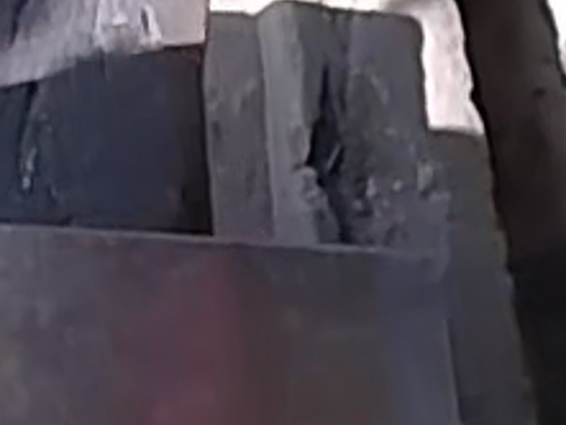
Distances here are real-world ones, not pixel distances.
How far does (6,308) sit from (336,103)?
1.833 ft

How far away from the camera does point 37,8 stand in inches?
28.27

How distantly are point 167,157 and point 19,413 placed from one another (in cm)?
15.1

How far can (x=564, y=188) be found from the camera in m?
1.60

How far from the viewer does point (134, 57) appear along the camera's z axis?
2.306 feet

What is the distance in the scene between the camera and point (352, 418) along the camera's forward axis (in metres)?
0.59

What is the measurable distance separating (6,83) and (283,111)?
0.45 metres

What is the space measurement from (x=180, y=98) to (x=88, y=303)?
0.13m

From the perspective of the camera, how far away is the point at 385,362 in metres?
0.60

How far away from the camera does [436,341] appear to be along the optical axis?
2.000 feet

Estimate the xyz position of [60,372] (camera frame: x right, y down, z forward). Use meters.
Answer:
(-0.091, 0.065, 0.582)

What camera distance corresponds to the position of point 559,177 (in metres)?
1.60

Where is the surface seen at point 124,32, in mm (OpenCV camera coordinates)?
(-80, -91, 716)

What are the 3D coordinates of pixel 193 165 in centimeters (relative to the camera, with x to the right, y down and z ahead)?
(-4.2, -2.2, 66.2)

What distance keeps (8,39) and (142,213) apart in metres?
0.13

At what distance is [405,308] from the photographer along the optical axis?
61.7 cm

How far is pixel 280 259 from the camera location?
0.63m
